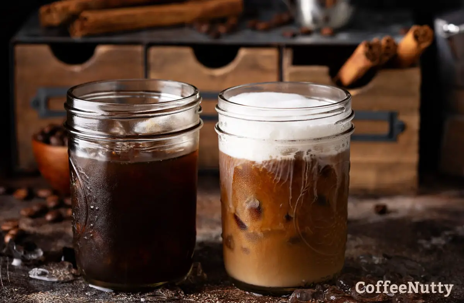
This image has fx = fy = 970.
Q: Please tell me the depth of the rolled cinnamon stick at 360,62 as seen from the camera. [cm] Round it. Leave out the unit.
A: 61
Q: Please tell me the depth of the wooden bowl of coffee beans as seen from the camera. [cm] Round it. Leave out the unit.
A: 62
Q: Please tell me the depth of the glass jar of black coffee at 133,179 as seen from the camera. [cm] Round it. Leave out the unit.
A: 48
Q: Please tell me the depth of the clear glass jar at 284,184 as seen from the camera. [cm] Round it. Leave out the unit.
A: 47
